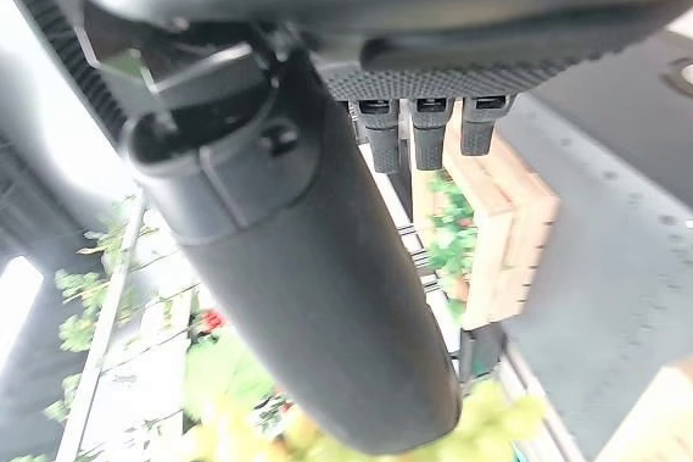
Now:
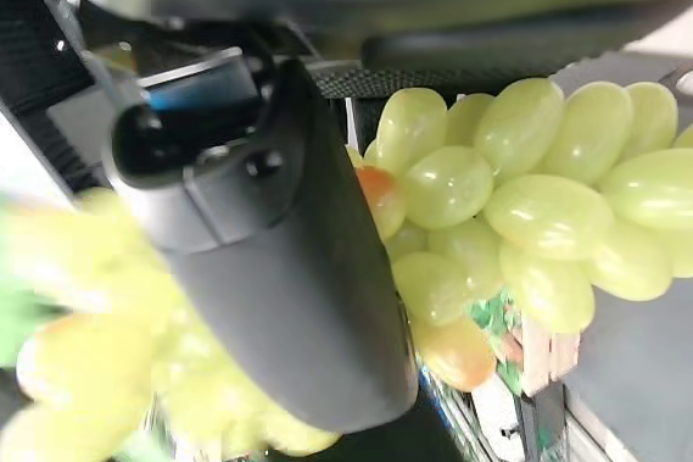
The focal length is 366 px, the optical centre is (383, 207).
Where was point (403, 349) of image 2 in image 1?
on the gripper
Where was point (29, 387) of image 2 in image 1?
out of view
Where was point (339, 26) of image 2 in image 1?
on the gripper
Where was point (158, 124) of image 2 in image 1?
on the gripper
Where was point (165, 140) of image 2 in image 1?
on the gripper
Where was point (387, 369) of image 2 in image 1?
on the gripper
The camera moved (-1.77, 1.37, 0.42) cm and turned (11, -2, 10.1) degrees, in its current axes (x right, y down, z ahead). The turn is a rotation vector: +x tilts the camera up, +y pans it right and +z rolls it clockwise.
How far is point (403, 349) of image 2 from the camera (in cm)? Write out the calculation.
In image 1: it moves with the camera, so can't triangulate
Estimated depth: about 8.6 cm
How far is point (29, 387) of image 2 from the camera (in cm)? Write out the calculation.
In image 1: out of view, so can't triangulate
Estimated depth: about 7.0 cm
